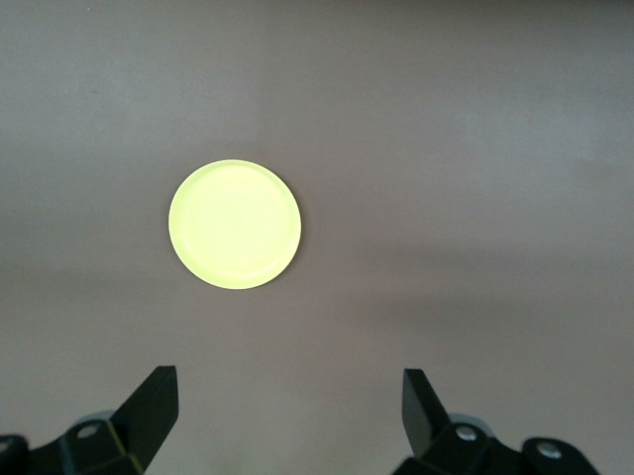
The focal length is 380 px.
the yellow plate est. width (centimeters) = 18.5
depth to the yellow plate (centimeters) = 55.3
